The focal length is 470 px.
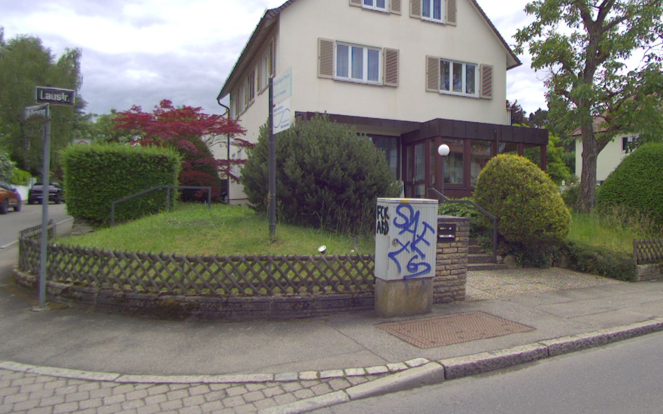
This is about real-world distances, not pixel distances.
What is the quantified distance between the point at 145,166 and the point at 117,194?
1045 mm

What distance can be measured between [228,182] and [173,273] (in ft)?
71.6

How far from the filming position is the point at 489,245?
9.87 metres

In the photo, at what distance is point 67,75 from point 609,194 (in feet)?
152

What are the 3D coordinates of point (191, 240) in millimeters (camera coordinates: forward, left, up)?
(7281, 2089, -492)

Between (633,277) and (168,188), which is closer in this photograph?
(633,277)

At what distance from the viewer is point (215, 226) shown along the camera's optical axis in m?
7.90

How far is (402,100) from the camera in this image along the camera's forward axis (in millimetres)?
18379

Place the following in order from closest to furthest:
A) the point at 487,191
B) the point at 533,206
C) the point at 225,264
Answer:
the point at 225,264, the point at 533,206, the point at 487,191

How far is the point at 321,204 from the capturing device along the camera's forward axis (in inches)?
336

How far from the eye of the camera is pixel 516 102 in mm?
66038

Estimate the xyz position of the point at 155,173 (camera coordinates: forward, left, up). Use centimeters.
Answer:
(1408, 509, 94)

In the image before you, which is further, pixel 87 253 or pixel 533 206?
pixel 533 206

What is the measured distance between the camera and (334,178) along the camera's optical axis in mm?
8333

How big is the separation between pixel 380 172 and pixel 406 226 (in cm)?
288

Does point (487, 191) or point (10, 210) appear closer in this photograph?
point (487, 191)

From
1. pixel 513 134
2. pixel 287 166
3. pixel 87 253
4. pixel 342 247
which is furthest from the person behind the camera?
pixel 513 134

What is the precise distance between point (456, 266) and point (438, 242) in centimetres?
54

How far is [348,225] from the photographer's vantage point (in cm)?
867

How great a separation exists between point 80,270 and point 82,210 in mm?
8186

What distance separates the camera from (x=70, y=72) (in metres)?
44.4

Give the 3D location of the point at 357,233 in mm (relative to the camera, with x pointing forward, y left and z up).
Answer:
(8534, -476, -461)

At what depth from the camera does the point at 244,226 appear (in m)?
7.85
